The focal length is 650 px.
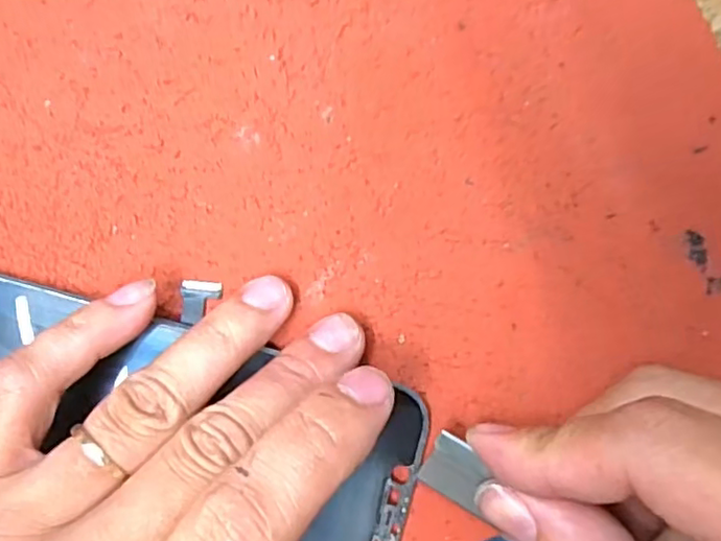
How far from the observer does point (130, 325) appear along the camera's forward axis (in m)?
0.161

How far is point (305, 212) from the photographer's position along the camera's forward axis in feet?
0.612

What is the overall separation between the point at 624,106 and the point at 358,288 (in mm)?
87

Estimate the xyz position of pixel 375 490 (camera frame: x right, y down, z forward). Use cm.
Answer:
(0.3, 6.1, 18.1)

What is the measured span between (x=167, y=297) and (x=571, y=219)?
0.114 metres

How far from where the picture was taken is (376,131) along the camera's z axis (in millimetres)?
189

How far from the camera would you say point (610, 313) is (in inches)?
7.42

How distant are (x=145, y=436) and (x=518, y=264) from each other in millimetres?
110

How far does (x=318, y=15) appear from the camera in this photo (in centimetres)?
19.1

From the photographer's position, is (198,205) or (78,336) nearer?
(78,336)

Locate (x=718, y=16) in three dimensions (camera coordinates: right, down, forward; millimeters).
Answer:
(97, -70, 202)

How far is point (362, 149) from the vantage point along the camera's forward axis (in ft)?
0.619

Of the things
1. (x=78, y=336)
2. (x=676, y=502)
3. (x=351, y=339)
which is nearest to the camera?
(x=676, y=502)

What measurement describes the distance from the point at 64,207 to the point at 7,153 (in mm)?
23

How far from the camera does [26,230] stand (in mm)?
181

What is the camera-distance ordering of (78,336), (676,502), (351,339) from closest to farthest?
(676,502) < (78,336) < (351,339)

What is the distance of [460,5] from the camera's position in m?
0.193

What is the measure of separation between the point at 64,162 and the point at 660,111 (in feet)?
0.550

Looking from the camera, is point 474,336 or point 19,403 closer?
point 19,403

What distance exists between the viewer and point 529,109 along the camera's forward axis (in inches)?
7.55

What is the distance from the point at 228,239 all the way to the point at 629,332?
11.2cm

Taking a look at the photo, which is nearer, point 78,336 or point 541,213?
point 78,336

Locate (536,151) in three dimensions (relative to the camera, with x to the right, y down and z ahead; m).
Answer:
(0.047, -0.032, 0.191)
